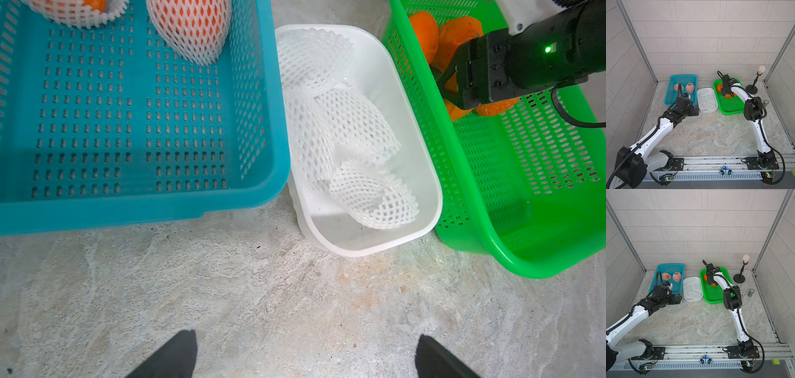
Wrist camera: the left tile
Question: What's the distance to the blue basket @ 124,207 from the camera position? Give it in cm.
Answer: 14.3

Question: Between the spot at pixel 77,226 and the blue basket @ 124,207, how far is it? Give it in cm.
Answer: 2.4

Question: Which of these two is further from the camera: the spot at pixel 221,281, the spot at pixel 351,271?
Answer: spot at pixel 351,271

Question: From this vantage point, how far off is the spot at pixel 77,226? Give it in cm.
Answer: 13.5

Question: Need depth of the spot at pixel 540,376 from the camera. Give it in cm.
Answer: 29.4

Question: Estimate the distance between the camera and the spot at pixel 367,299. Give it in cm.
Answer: 26.6

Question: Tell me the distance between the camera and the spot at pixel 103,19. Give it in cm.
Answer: 24.8

